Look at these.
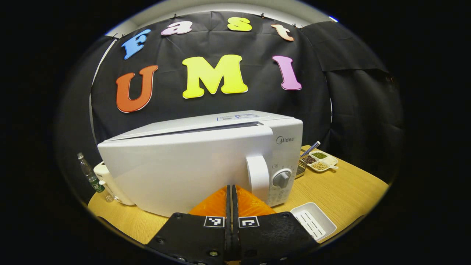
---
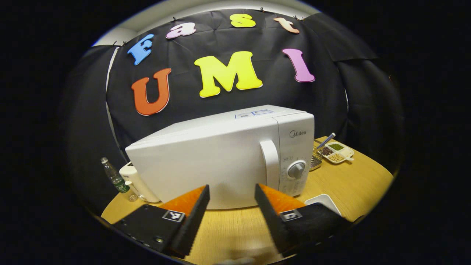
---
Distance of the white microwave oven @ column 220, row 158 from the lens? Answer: roughly 0.175 meters
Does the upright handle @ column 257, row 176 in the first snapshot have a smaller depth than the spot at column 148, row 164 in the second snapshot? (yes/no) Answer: yes
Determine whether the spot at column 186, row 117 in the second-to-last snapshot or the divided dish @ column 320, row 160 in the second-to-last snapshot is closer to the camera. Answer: the divided dish @ column 320, row 160 in the second-to-last snapshot
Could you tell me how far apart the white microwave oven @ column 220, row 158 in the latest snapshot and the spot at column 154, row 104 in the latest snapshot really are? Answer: roughly 0.610 meters
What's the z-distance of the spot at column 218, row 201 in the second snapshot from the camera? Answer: roughly 0.218 meters
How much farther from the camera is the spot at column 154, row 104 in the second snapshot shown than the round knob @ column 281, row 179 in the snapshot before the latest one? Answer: 0.360 meters
